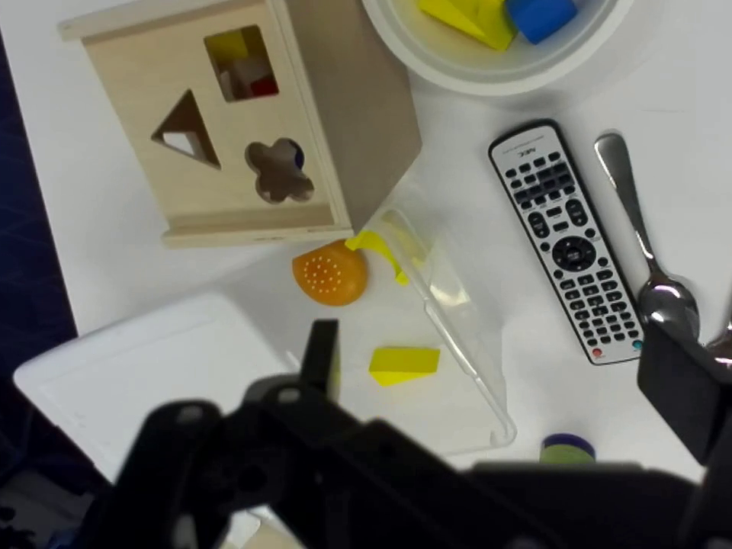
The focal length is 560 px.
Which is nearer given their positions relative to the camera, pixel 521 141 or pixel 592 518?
pixel 592 518

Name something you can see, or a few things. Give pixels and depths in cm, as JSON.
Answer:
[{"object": "yellow block", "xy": [405, 364], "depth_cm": 53.0}]

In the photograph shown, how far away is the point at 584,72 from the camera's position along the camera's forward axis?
358 millimetres

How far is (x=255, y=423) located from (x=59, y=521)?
2.83 m

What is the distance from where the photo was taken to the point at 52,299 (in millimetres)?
2009

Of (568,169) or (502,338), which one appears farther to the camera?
(502,338)

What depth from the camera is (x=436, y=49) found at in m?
0.35

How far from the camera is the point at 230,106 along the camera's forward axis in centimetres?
30.2

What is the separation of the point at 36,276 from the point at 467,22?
2.03 metres

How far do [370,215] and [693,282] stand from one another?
25.2cm

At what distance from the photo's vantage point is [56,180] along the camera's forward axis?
58.2 cm

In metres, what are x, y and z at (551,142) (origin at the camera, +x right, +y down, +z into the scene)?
(0.126, -0.089, 0.375)

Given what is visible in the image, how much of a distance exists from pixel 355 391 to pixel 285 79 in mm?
394

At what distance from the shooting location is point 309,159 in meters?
0.30

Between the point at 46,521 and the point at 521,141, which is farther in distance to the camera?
the point at 46,521

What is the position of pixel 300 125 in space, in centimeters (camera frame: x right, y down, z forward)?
(-3.4, -7.8, 29.3)

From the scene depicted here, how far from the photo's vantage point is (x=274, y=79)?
29.5cm

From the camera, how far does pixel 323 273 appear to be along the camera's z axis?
50.9 centimetres
